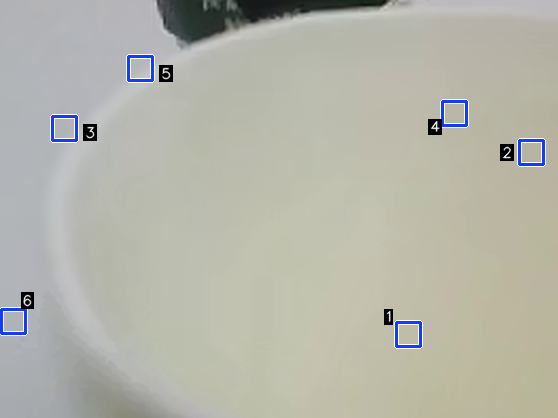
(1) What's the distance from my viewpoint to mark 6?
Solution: 37.8 cm.
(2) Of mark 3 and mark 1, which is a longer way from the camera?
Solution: Mark 3.
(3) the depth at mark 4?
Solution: 11.5 cm.
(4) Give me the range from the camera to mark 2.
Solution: 11.5 cm.
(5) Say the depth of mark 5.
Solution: 54.6 cm.
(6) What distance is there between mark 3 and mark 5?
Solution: 6.4 cm.
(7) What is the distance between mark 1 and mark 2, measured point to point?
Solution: 2.7 cm.
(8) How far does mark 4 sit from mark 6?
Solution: 28.9 cm.
